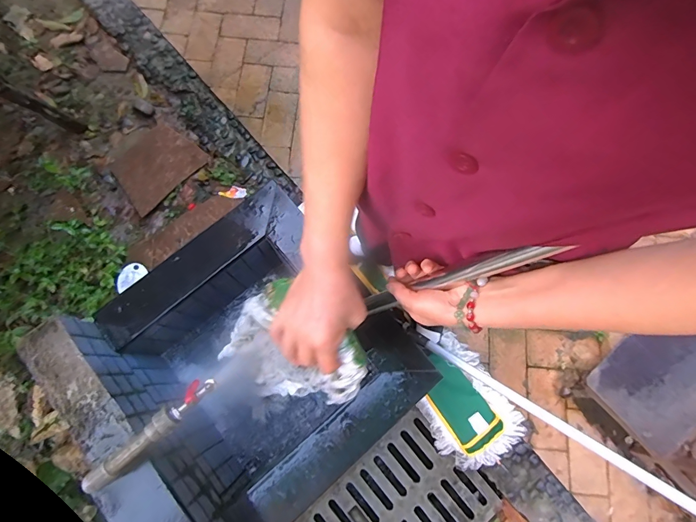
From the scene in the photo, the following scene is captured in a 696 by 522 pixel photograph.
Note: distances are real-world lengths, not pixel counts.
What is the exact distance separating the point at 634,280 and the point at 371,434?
0.676 meters

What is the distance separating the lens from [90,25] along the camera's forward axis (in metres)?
1.511

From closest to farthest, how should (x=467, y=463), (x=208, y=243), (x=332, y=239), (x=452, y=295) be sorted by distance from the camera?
(x=332, y=239), (x=452, y=295), (x=208, y=243), (x=467, y=463)

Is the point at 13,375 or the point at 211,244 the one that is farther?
the point at 13,375

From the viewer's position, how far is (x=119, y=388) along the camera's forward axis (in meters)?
0.788

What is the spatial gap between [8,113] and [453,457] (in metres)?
1.891

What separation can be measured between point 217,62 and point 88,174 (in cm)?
62.5

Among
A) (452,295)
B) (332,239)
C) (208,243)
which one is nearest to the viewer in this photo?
(332,239)

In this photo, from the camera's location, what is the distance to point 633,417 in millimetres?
1013

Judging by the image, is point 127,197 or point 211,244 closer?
point 211,244

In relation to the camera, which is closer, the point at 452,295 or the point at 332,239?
the point at 332,239

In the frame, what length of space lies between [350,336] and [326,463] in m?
0.532

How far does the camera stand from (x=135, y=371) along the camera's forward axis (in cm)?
90.6

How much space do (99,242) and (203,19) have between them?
0.949 m

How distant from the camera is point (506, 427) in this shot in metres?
1.147

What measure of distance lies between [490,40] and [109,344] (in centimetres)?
98.5

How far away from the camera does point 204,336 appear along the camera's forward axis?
3.831 feet

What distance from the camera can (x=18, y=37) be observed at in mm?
1480

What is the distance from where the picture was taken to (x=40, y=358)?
0.755 m

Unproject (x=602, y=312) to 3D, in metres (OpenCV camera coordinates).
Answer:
(0.217, 0.044, 0.334)

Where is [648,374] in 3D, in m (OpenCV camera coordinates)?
(0.814, 0.307, 1.062)

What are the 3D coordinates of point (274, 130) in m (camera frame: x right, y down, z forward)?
(-0.264, -0.468, 1.402)

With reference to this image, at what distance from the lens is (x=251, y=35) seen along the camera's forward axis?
4.922ft
